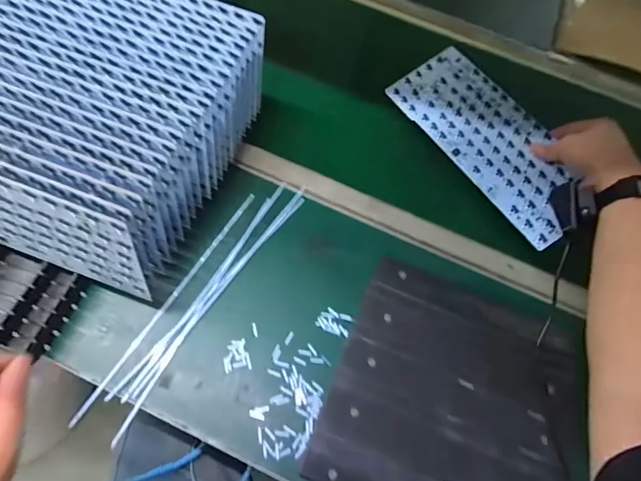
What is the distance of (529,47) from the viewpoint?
2.523 ft

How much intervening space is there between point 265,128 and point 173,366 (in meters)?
0.441

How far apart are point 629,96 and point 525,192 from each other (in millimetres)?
360

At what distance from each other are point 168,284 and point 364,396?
0.245m

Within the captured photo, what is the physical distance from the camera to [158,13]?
1.471 feet

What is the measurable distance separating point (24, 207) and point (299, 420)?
1.059 ft

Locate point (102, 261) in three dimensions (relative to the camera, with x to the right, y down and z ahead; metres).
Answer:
(-0.208, 0.020, 0.385)

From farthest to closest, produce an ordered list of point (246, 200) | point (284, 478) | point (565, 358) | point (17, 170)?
point (246, 200), point (565, 358), point (284, 478), point (17, 170)

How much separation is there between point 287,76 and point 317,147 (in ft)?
0.450

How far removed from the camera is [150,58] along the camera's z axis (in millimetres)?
417

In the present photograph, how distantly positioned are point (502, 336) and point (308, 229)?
0.249 meters

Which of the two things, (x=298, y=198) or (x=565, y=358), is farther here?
(x=298, y=198)

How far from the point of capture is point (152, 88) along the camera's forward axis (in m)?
0.401

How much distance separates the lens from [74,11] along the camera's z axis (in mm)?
437

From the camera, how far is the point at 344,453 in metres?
0.384

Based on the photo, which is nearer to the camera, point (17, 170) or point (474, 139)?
point (17, 170)

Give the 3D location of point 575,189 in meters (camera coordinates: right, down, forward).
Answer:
(0.268, -0.054, 0.422)

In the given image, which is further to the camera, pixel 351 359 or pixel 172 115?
pixel 351 359

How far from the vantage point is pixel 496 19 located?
83.9cm

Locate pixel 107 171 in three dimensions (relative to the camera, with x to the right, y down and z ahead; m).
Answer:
(-0.187, -0.061, 0.354)

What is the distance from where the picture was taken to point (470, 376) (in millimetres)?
428

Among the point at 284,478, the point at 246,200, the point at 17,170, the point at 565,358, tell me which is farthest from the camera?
the point at 246,200

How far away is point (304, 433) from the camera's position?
1.313ft
